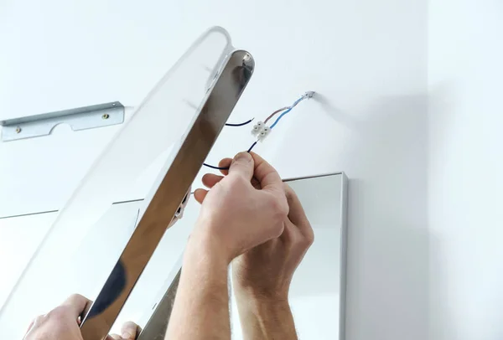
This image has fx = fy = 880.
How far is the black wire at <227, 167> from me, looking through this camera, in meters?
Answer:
0.963 meters
